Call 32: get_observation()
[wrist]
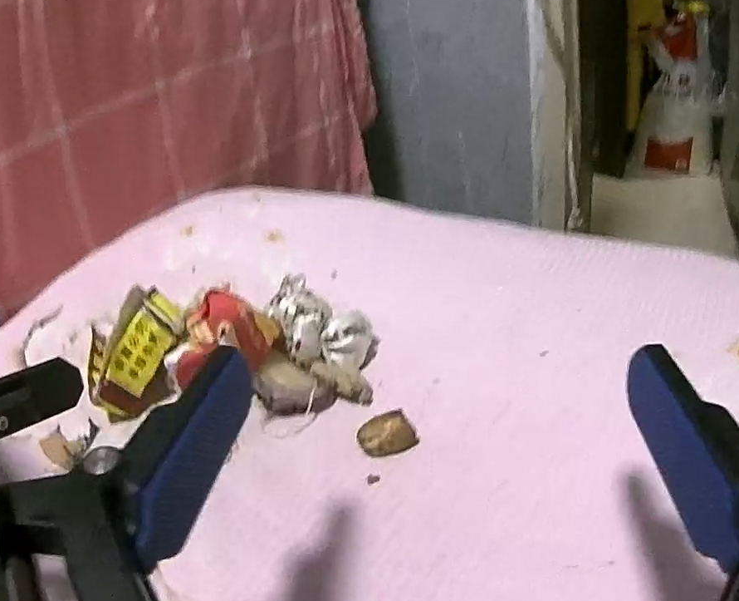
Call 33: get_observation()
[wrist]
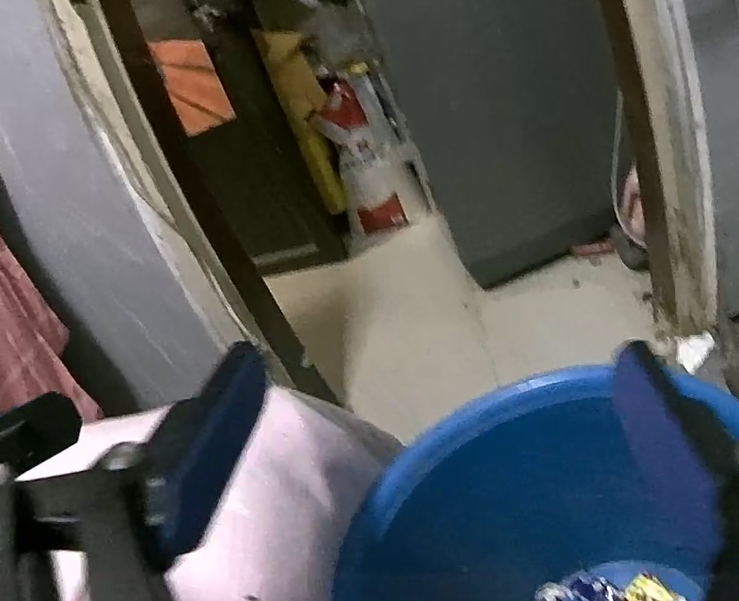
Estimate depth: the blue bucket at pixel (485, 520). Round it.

38 cm

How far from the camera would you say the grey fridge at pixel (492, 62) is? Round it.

86 cm

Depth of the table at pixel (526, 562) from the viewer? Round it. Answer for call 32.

14 cm

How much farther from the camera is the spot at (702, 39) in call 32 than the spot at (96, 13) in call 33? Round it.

53 cm

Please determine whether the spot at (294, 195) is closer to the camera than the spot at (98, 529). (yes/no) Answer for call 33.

No

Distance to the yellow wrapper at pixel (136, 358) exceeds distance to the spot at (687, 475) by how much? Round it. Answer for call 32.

13 cm

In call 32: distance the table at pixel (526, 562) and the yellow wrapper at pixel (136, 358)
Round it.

17 cm

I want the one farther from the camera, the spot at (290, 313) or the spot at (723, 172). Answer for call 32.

The spot at (723, 172)

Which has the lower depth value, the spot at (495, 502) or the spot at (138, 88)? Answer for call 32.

The spot at (495, 502)

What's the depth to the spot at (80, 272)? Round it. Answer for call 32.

34 cm

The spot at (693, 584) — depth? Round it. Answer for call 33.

36 cm

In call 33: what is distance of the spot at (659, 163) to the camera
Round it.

63 cm

